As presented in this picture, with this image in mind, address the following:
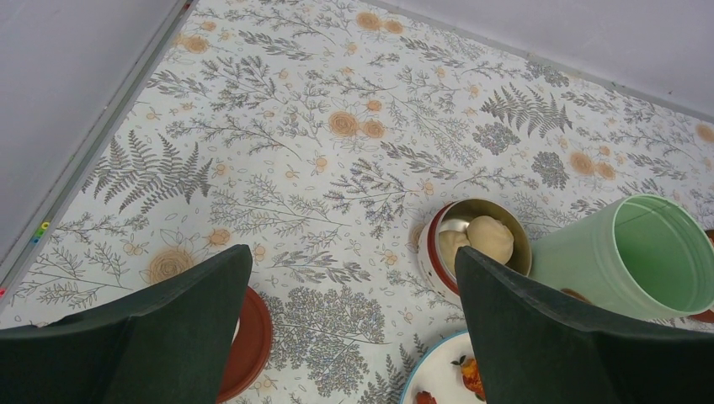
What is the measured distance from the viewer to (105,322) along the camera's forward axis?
6.9cm

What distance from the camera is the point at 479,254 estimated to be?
128 mm

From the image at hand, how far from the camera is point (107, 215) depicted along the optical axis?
36.9 cm

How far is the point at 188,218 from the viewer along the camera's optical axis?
1.261 feet

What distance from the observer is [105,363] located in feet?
0.210

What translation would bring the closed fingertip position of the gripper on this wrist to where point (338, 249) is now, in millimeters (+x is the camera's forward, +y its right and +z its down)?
(254, -20, 30)

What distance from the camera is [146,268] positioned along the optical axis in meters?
0.356

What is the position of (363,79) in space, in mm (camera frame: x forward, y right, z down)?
(509, 6, -178)

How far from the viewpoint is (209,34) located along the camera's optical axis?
0.487 metres

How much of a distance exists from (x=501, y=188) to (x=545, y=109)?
0.179 meters

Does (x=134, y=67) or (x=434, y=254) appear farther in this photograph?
(x=134, y=67)

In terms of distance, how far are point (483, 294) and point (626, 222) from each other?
0.330m

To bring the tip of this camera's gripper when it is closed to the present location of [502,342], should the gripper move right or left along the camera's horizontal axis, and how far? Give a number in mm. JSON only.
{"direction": "right", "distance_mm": 43}

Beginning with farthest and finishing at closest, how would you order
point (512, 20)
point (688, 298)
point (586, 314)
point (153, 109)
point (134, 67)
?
1. point (512, 20)
2. point (134, 67)
3. point (153, 109)
4. point (688, 298)
5. point (586, 314)

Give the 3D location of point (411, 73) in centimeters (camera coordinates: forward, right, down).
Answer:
(53.3, 7.7, -19.5)

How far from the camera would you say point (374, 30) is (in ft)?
1.815

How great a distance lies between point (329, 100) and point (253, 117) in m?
0.103

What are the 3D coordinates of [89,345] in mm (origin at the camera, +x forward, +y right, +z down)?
(60, -45, 23)

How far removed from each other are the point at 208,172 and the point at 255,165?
5.3 cm

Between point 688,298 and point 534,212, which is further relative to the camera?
point 534,212

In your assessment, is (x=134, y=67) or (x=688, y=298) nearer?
(x=688, y=298)

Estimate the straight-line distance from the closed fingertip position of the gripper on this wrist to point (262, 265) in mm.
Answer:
255

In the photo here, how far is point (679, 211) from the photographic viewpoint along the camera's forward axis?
32.3 centimetres

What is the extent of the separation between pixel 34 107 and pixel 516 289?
46.7 centimetres

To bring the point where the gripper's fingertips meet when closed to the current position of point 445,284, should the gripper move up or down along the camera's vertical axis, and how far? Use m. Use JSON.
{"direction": "down", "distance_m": 0.061}

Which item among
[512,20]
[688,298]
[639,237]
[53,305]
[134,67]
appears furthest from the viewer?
[512,20]

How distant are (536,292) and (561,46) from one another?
66.1 cm
